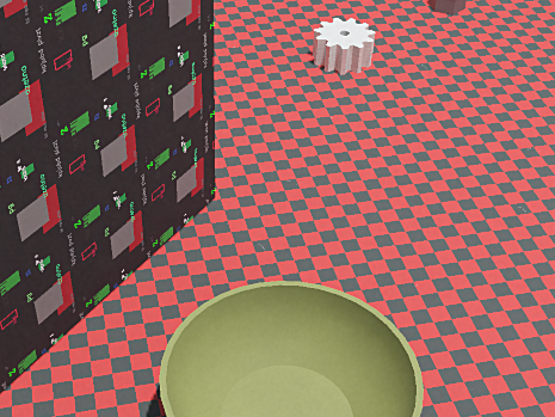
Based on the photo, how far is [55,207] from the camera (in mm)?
420

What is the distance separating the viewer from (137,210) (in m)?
0.484

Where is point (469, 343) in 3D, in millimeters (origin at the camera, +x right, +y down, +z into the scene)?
(99, 70, 479)

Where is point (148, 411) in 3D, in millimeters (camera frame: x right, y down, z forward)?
(-62, 98, 437)

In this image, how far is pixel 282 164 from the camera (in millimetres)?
585

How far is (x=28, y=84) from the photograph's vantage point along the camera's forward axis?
0.371m

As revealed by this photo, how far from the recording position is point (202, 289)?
0.499 m

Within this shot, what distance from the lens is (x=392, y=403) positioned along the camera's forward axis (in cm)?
42.5

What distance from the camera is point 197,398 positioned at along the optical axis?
1.407 feet

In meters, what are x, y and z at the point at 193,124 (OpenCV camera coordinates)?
(-0.046, -0.046, 0.500)

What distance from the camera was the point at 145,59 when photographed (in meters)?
0.436

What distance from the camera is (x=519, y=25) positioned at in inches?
28.63
